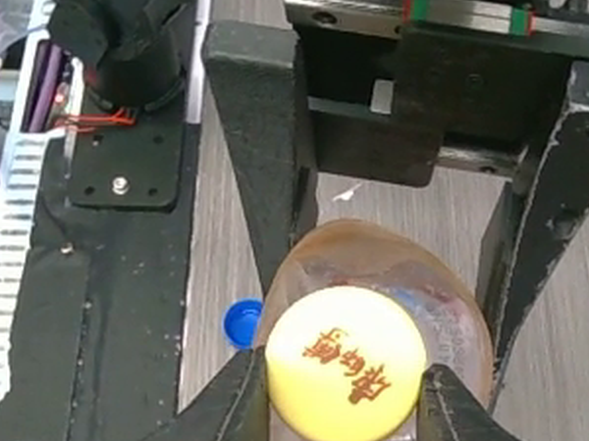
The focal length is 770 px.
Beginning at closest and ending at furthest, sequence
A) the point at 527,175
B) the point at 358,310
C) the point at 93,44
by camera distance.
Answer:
the point at 358,310
the point at 527,175
the point at 93,44

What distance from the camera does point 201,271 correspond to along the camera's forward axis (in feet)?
1.610

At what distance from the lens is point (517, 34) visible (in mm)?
174

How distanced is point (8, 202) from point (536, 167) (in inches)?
15.99

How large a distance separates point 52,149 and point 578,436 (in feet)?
1.256

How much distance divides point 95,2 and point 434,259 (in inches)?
11.91

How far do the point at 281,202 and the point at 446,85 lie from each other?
0.175ft

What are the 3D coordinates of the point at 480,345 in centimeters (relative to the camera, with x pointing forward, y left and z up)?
(17.9, -4.4, -3.0)

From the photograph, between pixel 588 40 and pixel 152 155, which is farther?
pixel 152 155

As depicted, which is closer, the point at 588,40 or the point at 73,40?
the point at 588,40

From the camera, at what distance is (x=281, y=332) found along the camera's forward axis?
0.136m

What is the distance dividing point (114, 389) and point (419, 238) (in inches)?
8.33

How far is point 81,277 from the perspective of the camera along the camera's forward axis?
486 millimetres

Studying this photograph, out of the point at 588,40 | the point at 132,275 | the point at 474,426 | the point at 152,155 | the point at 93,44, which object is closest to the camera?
the point at 474,426

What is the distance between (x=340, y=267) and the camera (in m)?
0.181

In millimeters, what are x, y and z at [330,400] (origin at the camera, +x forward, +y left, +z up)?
(132, -6, -32)

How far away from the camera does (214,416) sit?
10.5 centimetres

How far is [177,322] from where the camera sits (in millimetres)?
474

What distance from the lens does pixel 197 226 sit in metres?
0.505

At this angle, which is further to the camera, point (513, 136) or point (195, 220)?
point (195, 220)

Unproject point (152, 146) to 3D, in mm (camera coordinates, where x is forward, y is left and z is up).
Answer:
(524, 93, 48)

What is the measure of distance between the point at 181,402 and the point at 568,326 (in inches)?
9.58

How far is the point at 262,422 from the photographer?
4.12 inches
